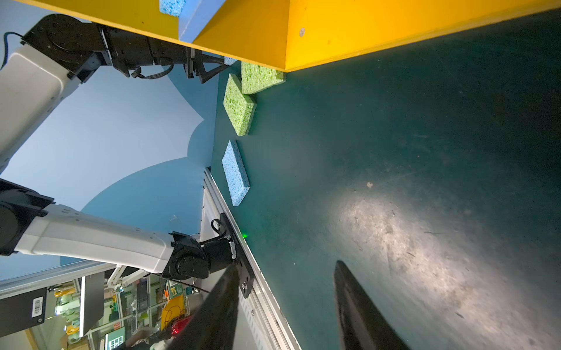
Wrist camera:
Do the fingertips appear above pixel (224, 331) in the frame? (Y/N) Y
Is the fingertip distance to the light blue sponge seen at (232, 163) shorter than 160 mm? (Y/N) N
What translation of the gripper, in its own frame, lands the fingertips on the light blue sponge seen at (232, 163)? left 107 mm, then down 116 mm, then forward 335 mm
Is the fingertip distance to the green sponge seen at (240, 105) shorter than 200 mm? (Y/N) N
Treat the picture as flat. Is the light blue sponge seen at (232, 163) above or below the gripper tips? above
